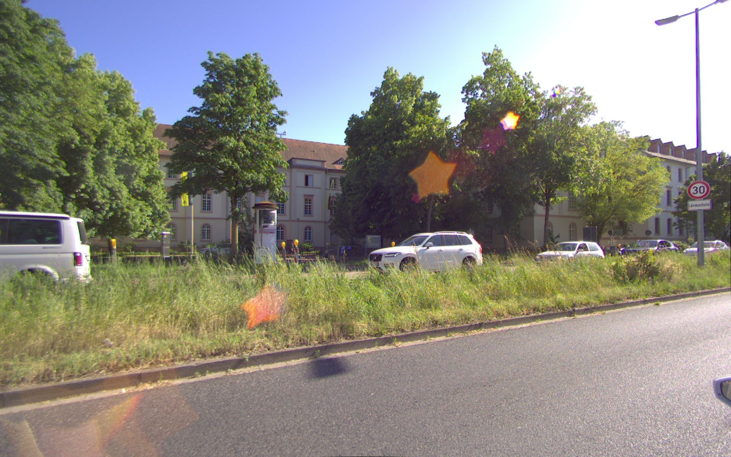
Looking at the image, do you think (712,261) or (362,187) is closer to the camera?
(712,261)

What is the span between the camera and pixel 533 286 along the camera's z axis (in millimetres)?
7774

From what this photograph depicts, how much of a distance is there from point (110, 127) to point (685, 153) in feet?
271

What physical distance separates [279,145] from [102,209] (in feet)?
68.5

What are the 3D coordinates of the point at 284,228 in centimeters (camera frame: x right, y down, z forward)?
(-1266, -45, 5649)

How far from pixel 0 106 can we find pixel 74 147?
16.4 m

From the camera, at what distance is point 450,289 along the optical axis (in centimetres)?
677

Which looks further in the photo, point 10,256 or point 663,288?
point 663,288

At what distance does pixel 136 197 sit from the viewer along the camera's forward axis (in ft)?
128

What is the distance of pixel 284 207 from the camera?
186ft

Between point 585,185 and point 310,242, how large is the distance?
35378 mm

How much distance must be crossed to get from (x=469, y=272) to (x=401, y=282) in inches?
96.5

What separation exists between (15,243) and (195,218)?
45.8 metres

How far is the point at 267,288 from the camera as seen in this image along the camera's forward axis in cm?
494

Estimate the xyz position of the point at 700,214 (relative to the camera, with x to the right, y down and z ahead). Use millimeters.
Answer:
(36492, -1700, 41185)

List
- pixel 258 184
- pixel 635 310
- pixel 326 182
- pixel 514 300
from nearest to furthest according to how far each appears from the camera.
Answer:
pixel 514 300 < pixel 635 310 < pixel 258 184 < pixel 326 182

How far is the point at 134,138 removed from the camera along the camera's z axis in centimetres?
3823

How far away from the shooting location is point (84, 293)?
184 inches

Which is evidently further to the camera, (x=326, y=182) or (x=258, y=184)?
(x=326, y=182)

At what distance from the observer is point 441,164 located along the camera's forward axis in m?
26.7

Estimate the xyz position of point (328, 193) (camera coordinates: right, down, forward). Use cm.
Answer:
(-554, -505, 5205)

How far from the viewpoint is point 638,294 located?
891cm

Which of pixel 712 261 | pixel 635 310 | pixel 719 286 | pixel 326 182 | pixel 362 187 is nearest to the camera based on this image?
pixel 635 310
